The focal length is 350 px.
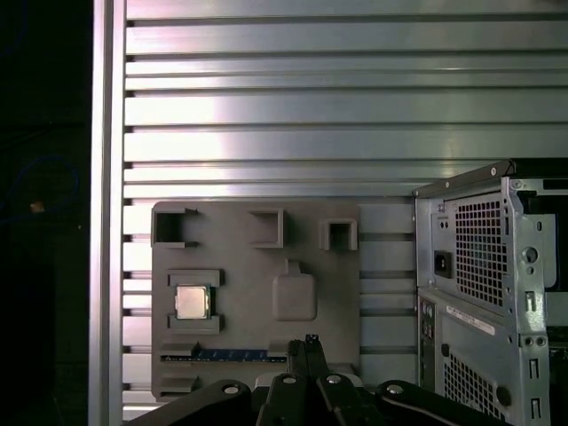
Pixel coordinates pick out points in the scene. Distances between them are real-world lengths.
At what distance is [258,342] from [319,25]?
348 millimetres

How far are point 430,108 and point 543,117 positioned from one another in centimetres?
12.2

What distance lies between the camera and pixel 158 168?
383mm

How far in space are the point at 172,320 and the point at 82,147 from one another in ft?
3.754

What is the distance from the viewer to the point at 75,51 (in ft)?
4.177

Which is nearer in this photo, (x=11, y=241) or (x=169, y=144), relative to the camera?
(x=169, y=144)

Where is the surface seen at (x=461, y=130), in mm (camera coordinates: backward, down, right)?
(-376, -94, 191)

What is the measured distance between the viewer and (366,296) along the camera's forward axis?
1.221 feet

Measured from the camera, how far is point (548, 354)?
19.8 cm

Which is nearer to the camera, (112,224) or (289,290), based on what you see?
(289,290)

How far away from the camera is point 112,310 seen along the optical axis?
37.8 centimetres

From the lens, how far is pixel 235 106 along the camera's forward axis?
38.3cm

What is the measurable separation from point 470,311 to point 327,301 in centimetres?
14.5

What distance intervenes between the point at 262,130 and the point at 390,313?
0.785ft

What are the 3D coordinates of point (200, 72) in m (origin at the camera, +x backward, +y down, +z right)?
(-0.385, -0.160, -0.093)

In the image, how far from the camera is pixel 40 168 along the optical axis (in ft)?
4.126

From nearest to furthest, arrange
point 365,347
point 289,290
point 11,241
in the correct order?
point 289,290
point 365,347
point 11,241

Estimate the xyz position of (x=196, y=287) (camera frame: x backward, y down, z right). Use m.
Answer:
(-0.356, 0.071, -0.089)

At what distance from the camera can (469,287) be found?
0.283 metres

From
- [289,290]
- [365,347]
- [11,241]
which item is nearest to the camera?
[289,290]

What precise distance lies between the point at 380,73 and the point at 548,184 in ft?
0.748

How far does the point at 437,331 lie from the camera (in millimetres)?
310

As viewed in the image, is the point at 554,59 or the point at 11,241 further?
the point at 11,241
